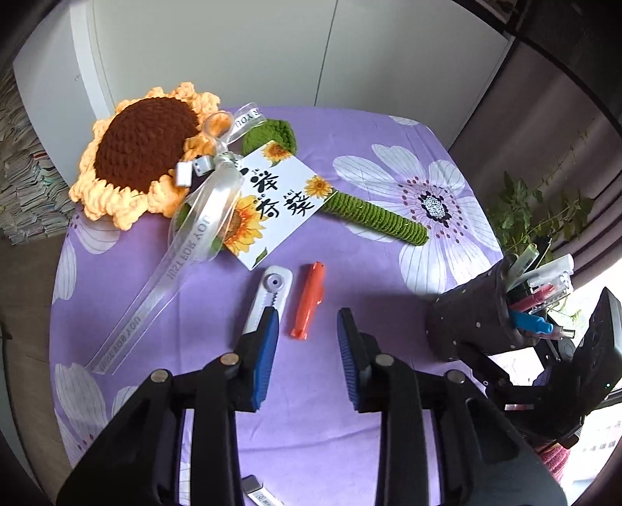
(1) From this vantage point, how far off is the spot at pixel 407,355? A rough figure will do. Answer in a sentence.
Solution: It's 186 mm away.
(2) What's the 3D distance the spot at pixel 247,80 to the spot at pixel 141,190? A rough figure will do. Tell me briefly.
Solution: Approximately 411 mm.
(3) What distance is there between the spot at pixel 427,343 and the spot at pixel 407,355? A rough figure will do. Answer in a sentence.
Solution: It's about 25 mm.
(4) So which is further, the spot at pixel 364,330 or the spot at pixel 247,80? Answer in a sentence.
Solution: The spot at pixel 247,80 sits farther back.
